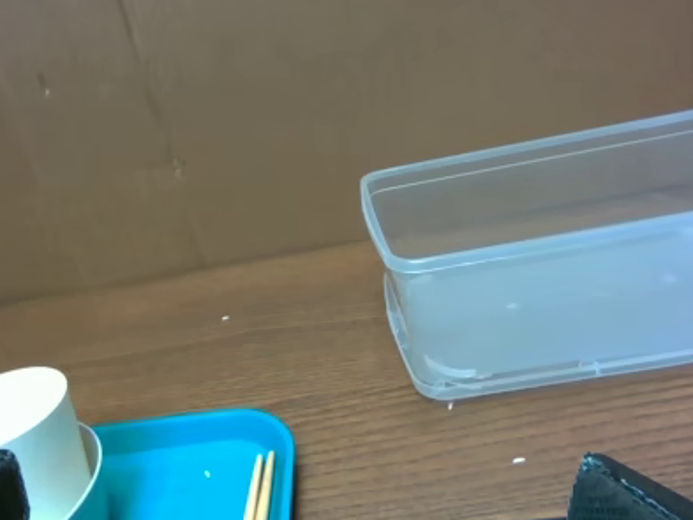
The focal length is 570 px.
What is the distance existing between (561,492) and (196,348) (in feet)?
1.02

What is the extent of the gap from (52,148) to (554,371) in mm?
516

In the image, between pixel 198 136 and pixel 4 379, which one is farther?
pixel 198 136

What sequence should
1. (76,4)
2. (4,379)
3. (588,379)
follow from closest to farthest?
(4,379)
(588,379)
(76,4)

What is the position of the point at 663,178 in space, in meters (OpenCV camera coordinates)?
(0.266, -0.068, 0.507)

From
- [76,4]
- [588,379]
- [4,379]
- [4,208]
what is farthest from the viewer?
[4,208]

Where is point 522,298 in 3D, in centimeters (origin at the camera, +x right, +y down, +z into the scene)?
(10.4, 2.3, 34.9)

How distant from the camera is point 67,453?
0.29 meters

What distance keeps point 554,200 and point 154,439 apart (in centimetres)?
37.6

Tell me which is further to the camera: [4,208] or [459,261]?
[4,208]

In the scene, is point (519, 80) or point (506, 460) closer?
point (506, 460)

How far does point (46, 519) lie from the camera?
0.918ft

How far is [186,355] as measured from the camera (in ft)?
1.58

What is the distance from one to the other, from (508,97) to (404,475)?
0.39 metres

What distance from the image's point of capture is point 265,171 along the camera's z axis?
59.5cm

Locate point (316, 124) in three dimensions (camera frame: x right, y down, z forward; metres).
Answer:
(-0.031, -0.136, 0.576)

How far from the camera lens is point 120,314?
1.882ft

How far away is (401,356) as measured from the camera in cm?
43.2

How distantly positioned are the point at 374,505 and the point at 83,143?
1.519ft

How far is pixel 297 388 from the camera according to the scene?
1.367 feet

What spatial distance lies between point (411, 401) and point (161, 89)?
384 millimetres

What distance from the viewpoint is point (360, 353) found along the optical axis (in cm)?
44.4

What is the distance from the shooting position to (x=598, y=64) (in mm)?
566
